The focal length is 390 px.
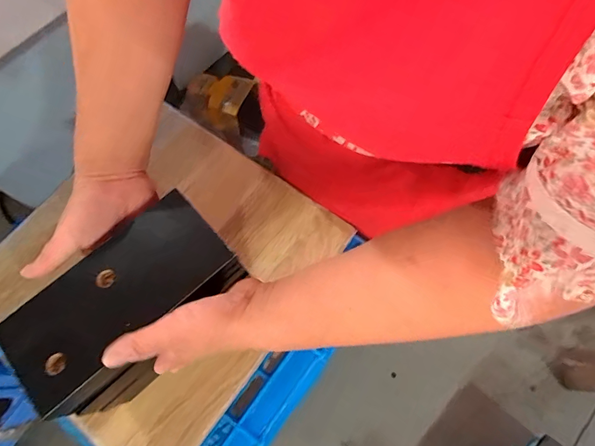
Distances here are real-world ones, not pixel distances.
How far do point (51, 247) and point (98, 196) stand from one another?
0.196ft

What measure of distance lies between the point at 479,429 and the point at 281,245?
935 millimetres

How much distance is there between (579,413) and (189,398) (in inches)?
43.07

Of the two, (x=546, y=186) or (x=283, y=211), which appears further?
(x=283, y=211)

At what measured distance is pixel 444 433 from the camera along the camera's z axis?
3.621ft

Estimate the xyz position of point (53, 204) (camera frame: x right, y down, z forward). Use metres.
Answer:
(-0.338, -0.025, 0.527)

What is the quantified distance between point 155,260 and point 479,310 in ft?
0.847

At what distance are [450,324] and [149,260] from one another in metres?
0.246

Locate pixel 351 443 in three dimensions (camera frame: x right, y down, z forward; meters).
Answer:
(0.142, 0.589, 1.050)

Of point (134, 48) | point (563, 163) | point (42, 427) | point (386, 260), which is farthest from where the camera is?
point (42, 427)

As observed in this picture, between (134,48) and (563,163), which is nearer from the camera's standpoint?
(563,163)

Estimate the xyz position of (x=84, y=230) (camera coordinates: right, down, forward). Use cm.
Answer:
(-18.0, 0.7, 32.2)

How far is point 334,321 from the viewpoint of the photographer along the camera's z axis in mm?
263

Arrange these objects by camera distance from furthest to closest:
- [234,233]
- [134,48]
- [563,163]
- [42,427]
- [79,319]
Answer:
[42,427] → [234,233] → [79,319] → [134,48] → [563,163]

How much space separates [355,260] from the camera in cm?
27.8

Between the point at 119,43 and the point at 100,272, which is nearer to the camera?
the point at 119,43

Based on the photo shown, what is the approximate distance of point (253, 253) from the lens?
49.2 cm

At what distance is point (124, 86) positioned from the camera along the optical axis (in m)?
0.299

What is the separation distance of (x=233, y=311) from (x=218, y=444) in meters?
0.252

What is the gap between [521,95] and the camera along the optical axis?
5.90 inches

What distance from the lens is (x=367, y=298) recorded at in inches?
9.96

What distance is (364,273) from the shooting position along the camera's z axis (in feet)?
0.864

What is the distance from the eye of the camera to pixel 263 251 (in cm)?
49.2
